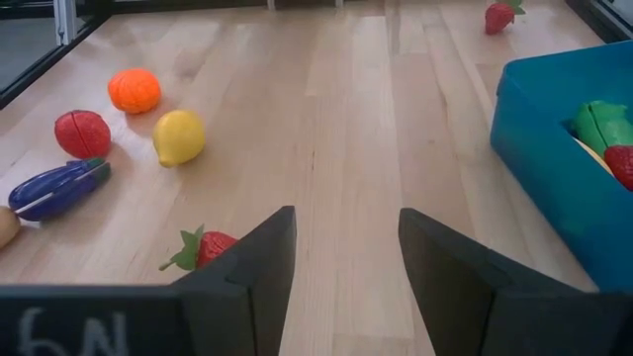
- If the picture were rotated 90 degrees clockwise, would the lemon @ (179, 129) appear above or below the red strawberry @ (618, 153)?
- above
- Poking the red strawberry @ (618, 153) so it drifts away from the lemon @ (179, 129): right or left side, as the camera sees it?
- left
